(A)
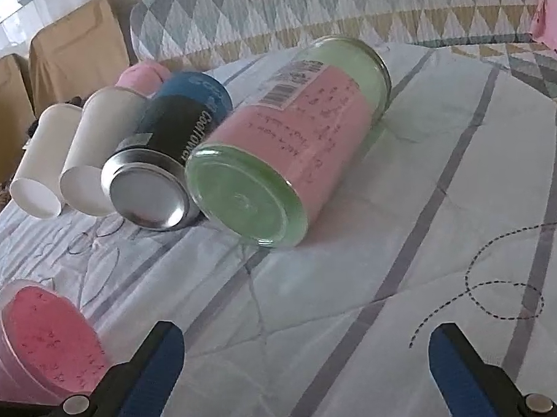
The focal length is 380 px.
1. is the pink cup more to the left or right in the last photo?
Left.
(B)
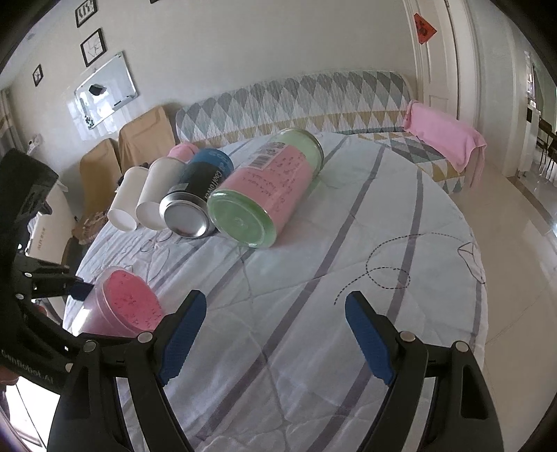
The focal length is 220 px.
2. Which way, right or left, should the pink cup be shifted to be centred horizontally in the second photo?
Right.
